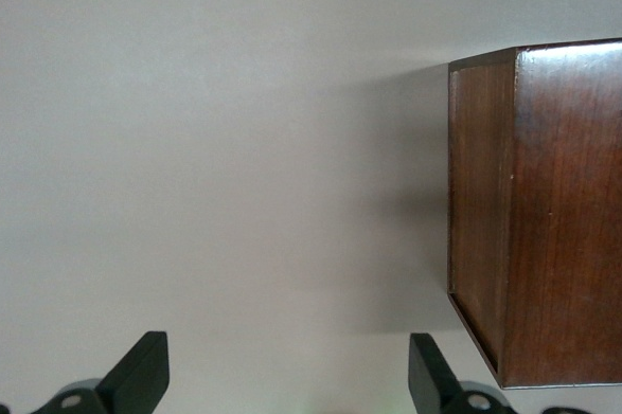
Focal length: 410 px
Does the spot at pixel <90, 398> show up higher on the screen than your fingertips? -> No.
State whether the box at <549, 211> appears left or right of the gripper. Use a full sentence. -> To reach the box at <549, 211>, the hand has to go right.
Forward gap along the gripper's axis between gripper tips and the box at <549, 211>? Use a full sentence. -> The axial distance from the jaws to the box at <549, 211> is 220 mm.
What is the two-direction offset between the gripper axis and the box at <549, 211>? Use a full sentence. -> The in-plane displacement from the gripper axis to the box at <549, 211> amounts to 230 mm right and 32 mm up.
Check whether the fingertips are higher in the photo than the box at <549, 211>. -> No.
